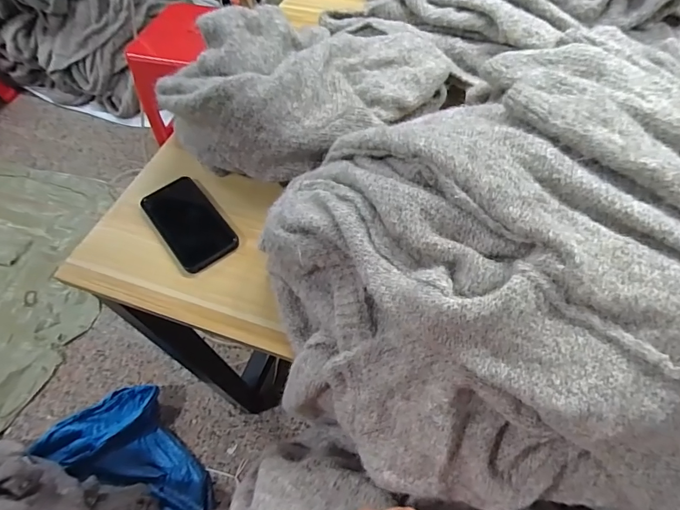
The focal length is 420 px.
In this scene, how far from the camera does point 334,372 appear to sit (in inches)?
16.26

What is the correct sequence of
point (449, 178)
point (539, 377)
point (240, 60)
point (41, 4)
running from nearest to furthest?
point (539, 377) < point (449, 178) < point (240, 60) < point (41, 4)

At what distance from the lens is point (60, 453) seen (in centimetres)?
105.4

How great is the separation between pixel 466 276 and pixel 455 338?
54 millimetres

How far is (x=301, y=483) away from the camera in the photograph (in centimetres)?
45.8

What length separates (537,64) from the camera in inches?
20.15

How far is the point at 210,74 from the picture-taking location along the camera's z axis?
1.802ft

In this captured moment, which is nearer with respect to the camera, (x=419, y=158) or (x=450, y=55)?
(x=419, y=158)

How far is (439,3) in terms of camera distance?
0.672 meters

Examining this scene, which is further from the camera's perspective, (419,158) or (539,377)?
(419,158)

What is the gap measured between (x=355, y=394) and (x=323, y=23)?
669 mm

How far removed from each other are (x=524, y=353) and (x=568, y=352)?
0.034 meters

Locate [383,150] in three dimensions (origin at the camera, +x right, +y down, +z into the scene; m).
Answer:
(0.046, -0.108, 0.439)

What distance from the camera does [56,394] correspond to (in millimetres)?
1169

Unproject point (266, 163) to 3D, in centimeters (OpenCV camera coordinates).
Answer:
(-9.5, -11.8, 55.8)

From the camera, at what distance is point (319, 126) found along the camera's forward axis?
1.754 ft

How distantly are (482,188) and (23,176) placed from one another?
1.853m

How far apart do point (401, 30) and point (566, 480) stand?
63.5 centimetres

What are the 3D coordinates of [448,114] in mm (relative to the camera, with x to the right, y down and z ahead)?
(124, -160, 478)

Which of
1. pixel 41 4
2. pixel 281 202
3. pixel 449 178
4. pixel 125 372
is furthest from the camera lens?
pixel 41 4

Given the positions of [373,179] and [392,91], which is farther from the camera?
[392,91]

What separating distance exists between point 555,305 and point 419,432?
0.159 metres

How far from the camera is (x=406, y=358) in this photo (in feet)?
1.234
